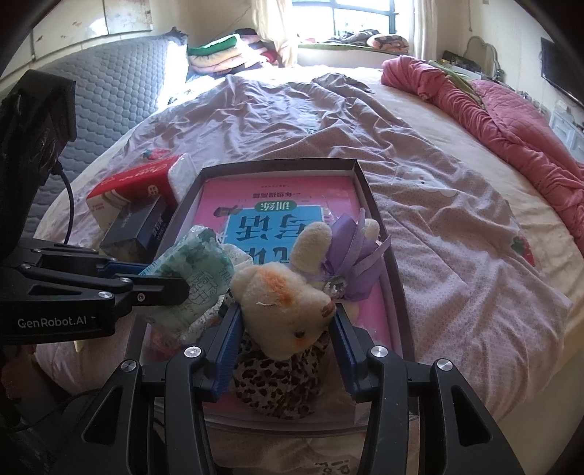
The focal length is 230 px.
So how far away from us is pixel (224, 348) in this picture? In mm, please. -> It's roughly 82mm from the lens.
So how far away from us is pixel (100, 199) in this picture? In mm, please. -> It's roughly 236mm from the lens.
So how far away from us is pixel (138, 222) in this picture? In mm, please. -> It's roughly 202mm from the lens.
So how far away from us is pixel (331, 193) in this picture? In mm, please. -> It's roughly 282mm from the lens.
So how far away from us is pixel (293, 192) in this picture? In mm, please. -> It's roughly 288mm from the lens.
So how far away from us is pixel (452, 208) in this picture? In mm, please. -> It's roughly 230mm from the lens.
